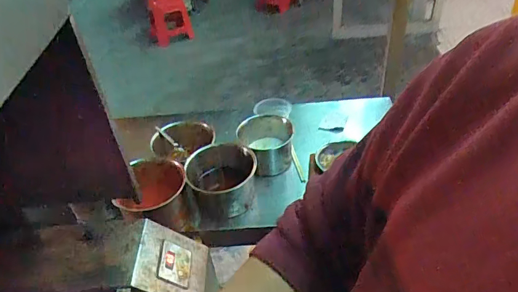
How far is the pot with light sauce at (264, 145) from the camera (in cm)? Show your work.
Opposite edges: (264, 114), (264, 176)
Actual size ≈ 15.3 cm
Size in pixels = 176 − 114 = 62 px
Focal length ≈ 410 px
Depth = focal length × actual size ÷ size in pixels = 410 × 15.3 ÷ 62 = 101.2 cm
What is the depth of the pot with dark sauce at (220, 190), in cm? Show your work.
Opposite edges: (218, 143), (218, 227)
Actual size ≈ 18.4 cm
Size in pixels = 227 − 143 = 84 px
Depth = focal length × actual size ÷ size in pixels = 410 × 18.4 ÷ 84 = 89.8 cm
